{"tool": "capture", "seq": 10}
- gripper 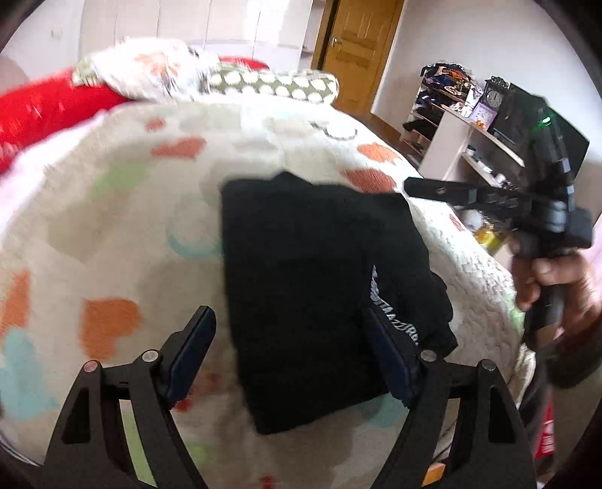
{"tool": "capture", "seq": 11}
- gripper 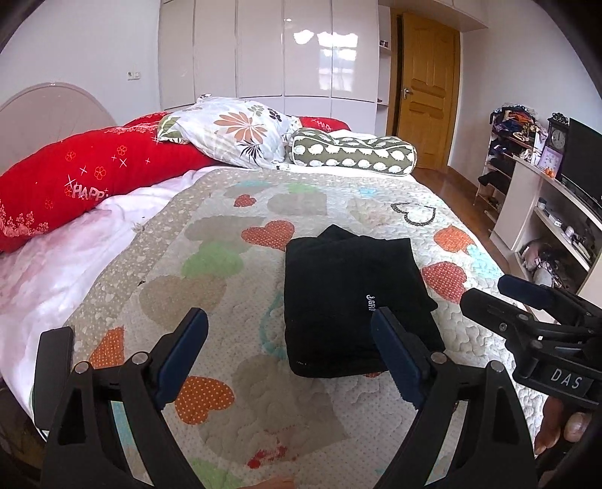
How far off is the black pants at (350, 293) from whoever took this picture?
24.4 centimetres
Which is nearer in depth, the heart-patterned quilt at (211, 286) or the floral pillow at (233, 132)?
the heart-patterned quilt
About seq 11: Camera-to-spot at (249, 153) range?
64.7 centimetres
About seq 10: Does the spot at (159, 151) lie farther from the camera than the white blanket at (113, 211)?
yes
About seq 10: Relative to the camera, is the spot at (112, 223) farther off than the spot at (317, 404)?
yes
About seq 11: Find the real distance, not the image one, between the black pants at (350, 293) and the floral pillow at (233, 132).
61.1 centimetres
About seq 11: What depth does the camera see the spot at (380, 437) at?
14.5 centimetres
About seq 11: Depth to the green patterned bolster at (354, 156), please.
65.5 centimetres
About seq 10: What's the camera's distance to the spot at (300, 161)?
32.8 centimetres
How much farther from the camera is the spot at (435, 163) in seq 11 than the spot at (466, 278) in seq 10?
227.7 centimetres
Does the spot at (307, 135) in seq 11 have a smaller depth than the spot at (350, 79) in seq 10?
yes
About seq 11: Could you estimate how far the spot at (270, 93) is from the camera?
176.5 centimetres
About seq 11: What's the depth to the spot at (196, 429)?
15.0 centimetres
